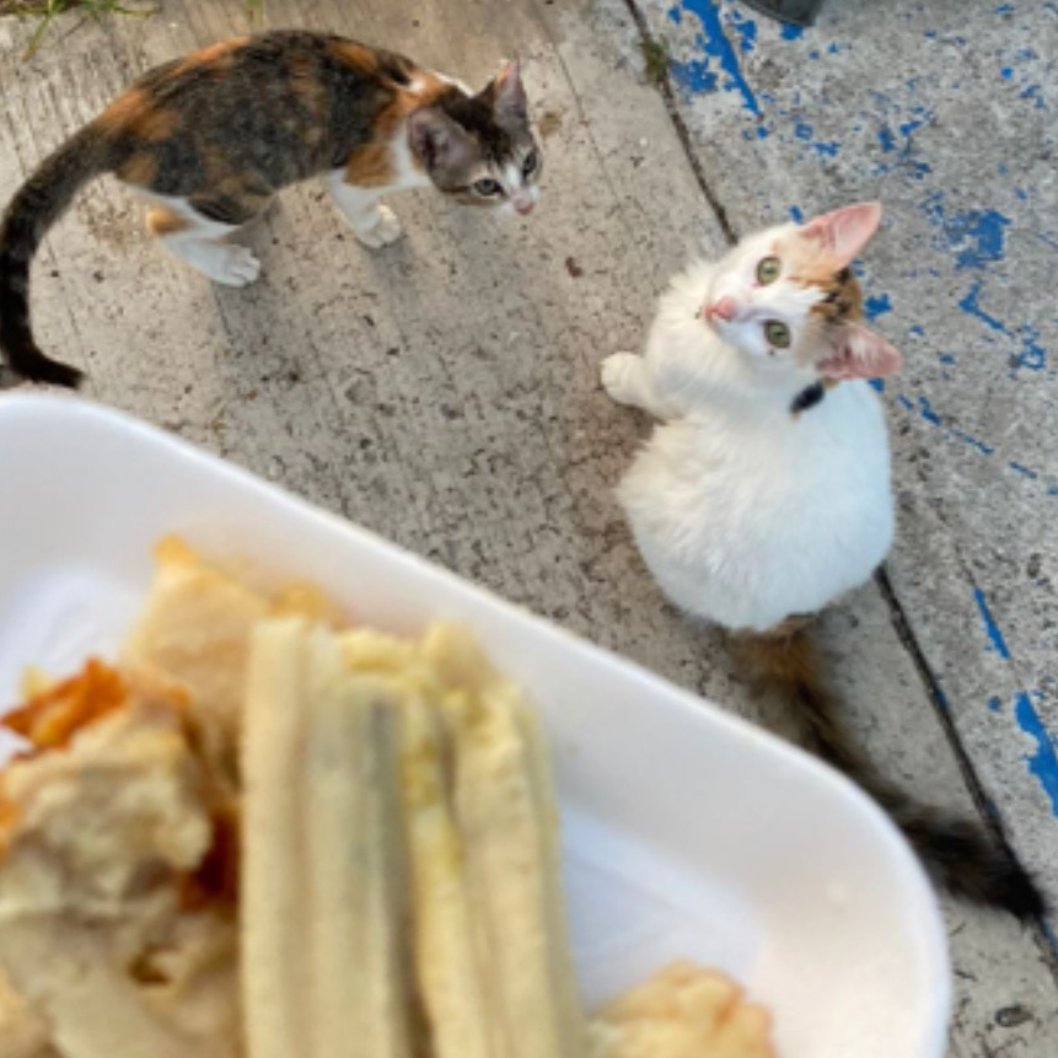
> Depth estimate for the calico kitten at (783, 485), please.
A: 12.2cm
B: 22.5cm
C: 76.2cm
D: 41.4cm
C
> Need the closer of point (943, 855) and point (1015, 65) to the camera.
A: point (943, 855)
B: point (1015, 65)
A
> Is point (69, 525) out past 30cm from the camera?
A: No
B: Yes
B
